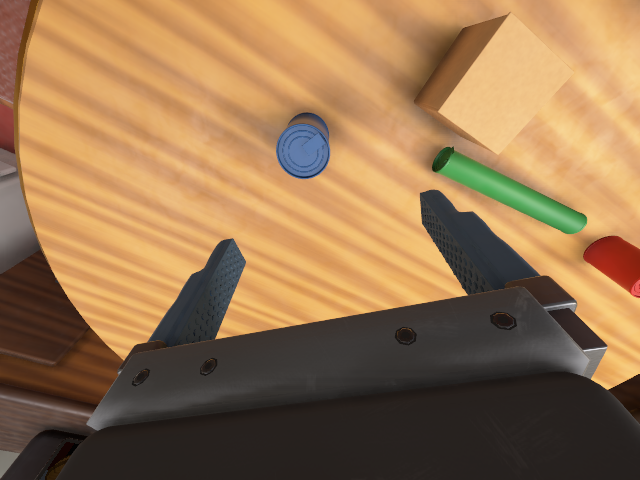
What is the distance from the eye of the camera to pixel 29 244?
1.313 meters

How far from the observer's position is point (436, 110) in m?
0.272

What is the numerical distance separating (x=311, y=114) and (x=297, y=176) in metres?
0.099

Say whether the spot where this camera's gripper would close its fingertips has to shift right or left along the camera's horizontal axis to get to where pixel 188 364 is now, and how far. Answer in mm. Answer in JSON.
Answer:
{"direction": "left", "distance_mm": 39}

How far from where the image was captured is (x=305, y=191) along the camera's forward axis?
41.5cm

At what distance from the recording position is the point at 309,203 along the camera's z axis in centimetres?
42.6

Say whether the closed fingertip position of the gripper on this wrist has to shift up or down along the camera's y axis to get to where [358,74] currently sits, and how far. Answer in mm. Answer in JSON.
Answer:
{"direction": "up", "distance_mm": 203}

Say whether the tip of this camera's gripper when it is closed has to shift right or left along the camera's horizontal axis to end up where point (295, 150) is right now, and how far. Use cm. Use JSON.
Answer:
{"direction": "left", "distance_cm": 3.1}

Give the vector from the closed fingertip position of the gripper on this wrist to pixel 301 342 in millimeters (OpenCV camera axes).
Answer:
(-8, 32, -89)

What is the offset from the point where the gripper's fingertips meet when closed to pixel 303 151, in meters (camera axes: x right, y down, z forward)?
(-0.022, -0.096, 0.142)

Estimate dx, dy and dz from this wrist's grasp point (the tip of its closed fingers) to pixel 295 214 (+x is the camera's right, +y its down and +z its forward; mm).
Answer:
(-44, -37, 283)

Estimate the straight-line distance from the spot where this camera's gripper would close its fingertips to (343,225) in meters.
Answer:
0.297

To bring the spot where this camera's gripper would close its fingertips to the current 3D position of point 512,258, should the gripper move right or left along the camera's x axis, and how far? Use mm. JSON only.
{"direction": "right", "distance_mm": 60}

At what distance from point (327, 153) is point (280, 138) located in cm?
5.5

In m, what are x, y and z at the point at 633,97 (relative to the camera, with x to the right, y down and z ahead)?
(0.408, -0.185, 0.336)

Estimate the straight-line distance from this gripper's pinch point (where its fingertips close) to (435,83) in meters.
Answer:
0.264

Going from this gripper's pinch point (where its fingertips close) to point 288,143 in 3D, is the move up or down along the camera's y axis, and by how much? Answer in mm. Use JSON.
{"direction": "up", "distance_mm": 103}

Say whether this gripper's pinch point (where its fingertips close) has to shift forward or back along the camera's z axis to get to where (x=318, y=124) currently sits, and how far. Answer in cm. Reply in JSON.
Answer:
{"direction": "forward", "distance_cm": 15.2}

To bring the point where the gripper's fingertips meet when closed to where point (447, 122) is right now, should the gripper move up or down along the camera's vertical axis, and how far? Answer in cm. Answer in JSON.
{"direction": "up", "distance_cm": 13.1}

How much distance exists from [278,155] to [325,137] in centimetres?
5.8
